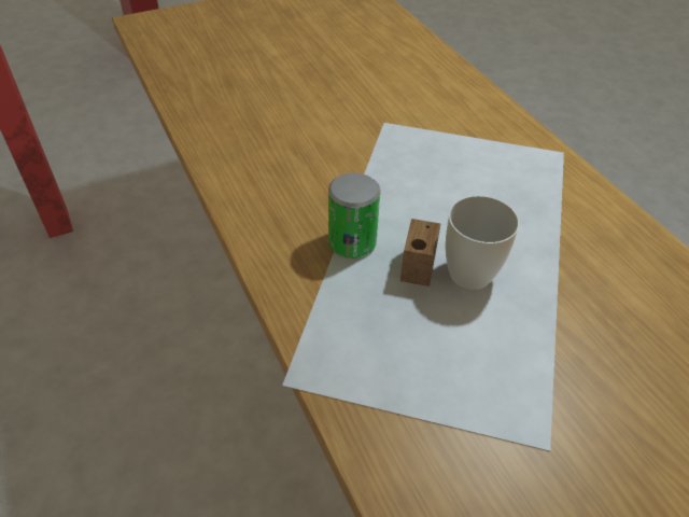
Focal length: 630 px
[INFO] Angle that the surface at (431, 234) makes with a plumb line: 89 deg
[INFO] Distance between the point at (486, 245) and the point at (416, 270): 11.7 cm
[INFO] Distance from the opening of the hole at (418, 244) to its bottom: 1.5 cm
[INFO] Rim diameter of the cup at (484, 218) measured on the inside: 9.0 cm
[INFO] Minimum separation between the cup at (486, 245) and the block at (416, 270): 1.0 cm
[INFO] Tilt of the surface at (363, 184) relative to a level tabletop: 0 deg
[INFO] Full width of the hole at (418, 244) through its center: 2.2 cm
